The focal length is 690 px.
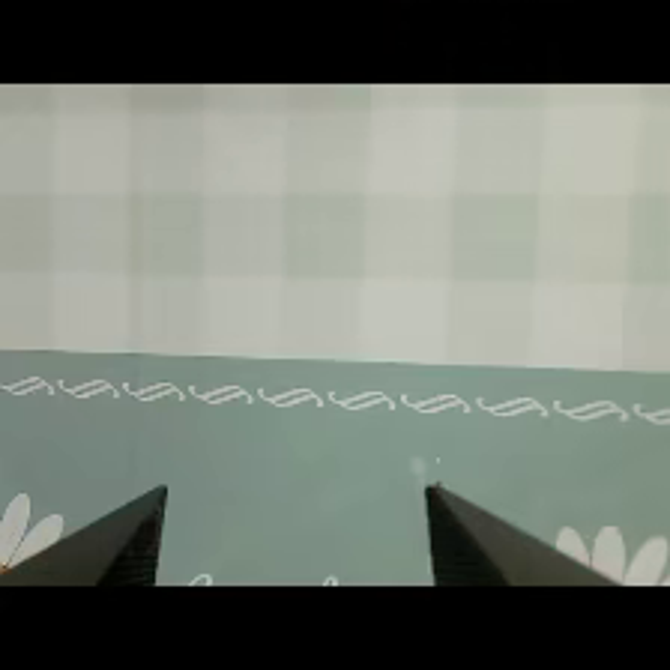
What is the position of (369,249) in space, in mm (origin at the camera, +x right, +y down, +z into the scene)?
(38, -60, 331)

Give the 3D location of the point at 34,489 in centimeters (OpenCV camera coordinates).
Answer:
(-13.4, 6.1, 36.0)

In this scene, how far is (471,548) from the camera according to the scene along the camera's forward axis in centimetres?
16.2

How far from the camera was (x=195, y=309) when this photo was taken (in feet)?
1.133

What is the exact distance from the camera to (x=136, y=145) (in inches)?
13.56

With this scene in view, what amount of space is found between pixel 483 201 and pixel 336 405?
0.118 meters

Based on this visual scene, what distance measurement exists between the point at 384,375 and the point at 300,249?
7.4 cm

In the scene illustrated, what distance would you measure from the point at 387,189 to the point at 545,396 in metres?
0.123

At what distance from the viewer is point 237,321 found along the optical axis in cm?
34.3

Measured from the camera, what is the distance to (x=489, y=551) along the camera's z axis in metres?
0.152

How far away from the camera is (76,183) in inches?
13.79

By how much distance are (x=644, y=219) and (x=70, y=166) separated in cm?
27.7

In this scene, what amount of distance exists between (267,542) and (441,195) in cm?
18.8

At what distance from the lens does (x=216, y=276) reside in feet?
1.125

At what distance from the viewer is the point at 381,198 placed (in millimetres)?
329

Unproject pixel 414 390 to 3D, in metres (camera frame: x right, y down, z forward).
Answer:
(0.060, 0.008, 0.330)

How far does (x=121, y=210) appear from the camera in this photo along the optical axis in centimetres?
34.8

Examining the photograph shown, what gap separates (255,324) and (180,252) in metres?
0.053
